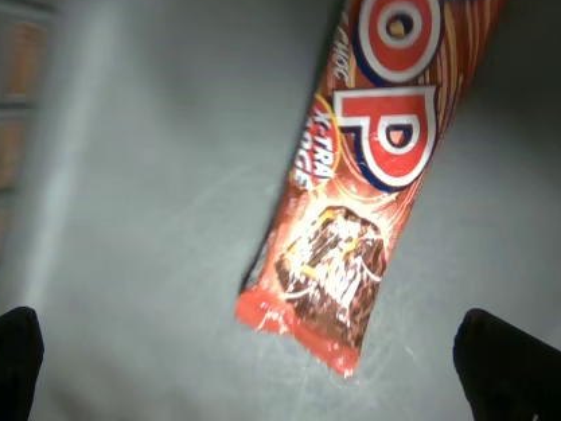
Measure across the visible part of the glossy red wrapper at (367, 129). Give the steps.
Actual size ≈ 4.1 cm
Opposite edges: (310, 106), (430, 154)
Size in pixels = sqrt((430 - 310)^2 + (154 - 106)^2) = 129 px
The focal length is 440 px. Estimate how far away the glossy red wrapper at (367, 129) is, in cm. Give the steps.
Depth = focal length * actual size / size in pixels = 440 * 4.1 / 129 = 14.0 cm
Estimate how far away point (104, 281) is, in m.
0.192
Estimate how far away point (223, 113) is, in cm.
16.3
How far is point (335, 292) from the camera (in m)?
0.158
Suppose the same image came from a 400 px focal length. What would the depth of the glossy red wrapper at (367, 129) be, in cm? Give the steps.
Depth = focal length * actual size / size in pixels = 400 * 4.1 / 129 = 12.7 cm
